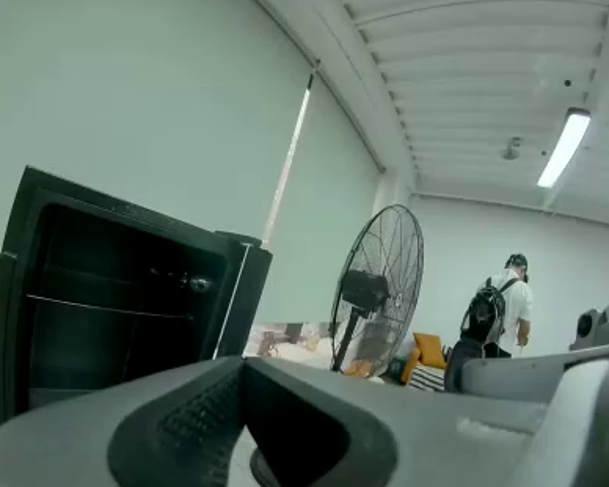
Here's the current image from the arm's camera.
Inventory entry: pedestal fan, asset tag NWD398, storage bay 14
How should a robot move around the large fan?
Keep clear of its blades and cage.
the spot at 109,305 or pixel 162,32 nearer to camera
The spot at 109,305.
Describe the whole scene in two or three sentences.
A gripper is in the foreground of a bright room with pale walls and a white ribbed ceiling. On the left is an open, dark box-like cabinet, and a large black fan stands near the middle. In the background, a person in a white top and a dark cap is carrying a black backpack.
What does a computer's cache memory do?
It keeps frequently used data close to the processor so it can be reached faster.
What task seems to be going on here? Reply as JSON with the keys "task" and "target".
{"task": "reaching toward or working with an open compartment", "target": "dark box-like cabinet with an open front"}
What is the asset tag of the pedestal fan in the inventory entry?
The asset tag is NWD398.
